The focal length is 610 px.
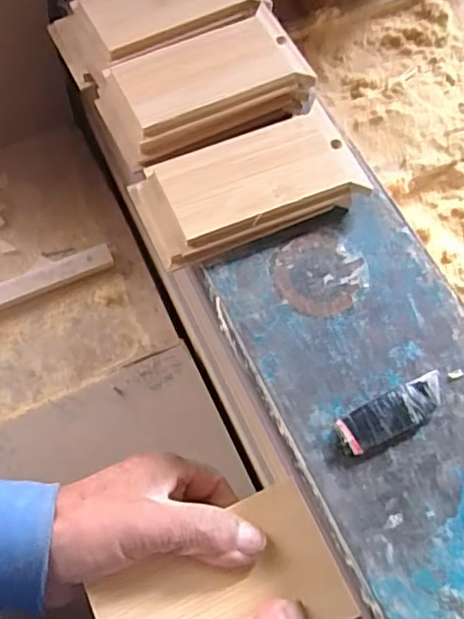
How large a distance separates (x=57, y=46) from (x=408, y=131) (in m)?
0.317

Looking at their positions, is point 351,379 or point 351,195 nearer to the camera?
point 351,379

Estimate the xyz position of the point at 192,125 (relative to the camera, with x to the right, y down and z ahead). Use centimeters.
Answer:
(-2.5, -11.6, 38.1)

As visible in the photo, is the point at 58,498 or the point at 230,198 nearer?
the point at 58,498

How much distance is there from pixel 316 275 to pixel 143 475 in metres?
0.155

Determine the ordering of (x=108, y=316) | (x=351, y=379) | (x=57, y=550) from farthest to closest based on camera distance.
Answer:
(x=108, y=316), (x=351, y=379), (x=57, y=550)

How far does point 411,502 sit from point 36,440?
0.268m

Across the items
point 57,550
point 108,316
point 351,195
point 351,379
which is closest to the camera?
point 57,550

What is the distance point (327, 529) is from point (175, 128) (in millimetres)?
248

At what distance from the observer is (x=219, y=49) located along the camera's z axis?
1.306 feet

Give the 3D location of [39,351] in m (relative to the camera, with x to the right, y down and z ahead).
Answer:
(-0.159, 0.034, 0.492)

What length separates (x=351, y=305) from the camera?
361 millimetres

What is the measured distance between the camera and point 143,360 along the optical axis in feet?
1.589

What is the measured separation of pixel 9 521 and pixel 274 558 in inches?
5.62

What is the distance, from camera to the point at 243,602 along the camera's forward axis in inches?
12.85

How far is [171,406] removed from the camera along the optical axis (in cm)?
46.7

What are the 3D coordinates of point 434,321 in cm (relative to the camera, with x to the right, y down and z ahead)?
(11.6, 0.7, 36.2)

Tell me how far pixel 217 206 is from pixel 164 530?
0.182 meters

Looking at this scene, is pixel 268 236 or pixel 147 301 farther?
pixel 147 301

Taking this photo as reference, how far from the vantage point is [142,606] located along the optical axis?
32.2 cm

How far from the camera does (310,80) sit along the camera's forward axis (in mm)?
394

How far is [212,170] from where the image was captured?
37.0 cm

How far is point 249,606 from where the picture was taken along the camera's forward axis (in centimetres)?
32.5
